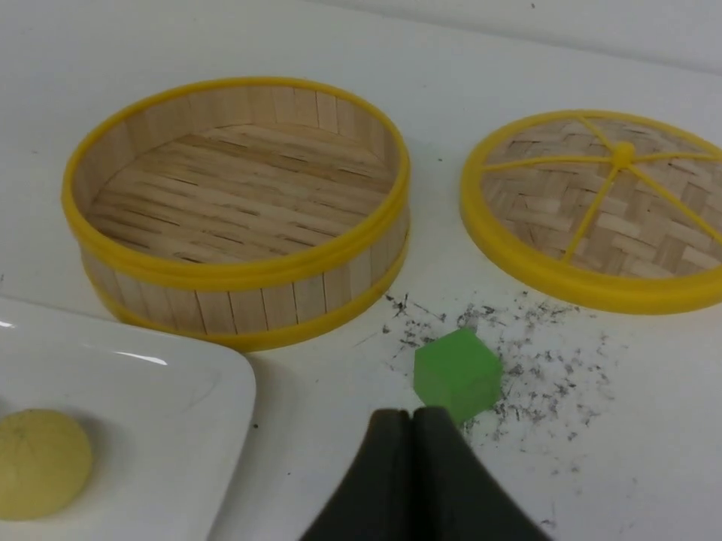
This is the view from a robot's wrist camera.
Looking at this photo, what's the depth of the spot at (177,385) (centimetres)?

38.3 centimetres.

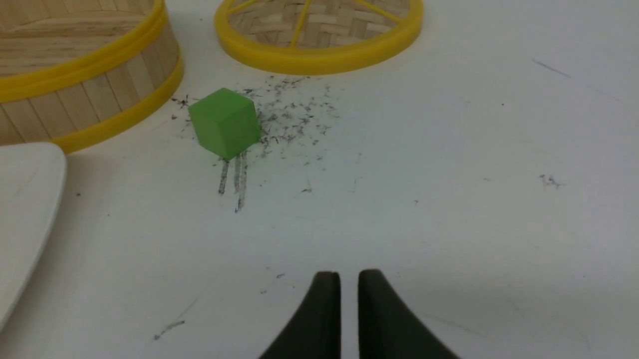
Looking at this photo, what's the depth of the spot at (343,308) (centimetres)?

24.2 centimetres.

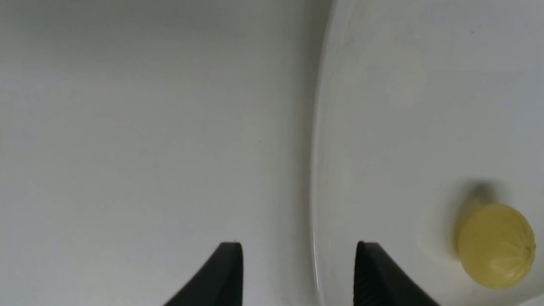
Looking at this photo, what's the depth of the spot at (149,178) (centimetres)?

19.4 centimetres.

